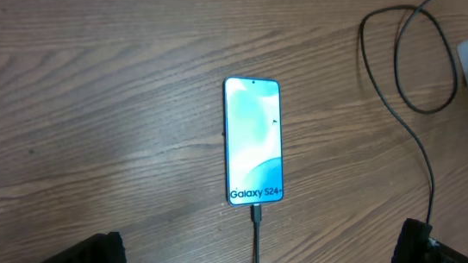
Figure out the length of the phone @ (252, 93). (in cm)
15.5
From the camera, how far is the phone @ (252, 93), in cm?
35.1
